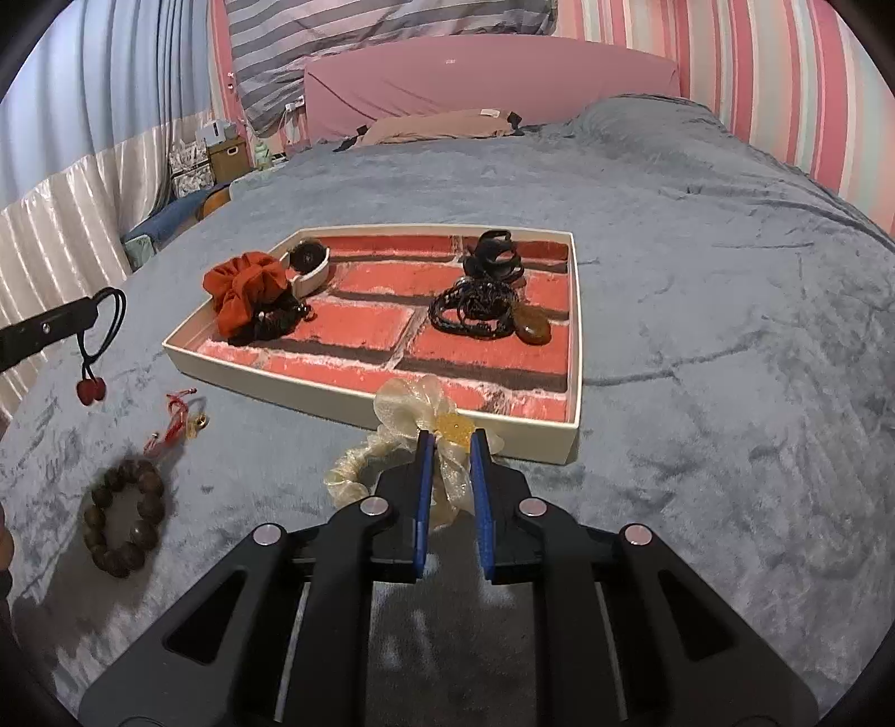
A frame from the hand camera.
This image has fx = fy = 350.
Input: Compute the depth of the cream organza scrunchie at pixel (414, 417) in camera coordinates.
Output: About 12.4 centimetres
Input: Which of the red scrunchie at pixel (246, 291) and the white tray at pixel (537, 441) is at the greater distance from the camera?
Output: The red scrunchie
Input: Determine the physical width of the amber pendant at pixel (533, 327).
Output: About 2.6 centimetres
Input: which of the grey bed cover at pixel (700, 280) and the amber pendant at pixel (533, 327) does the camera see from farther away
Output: The grey bed cover
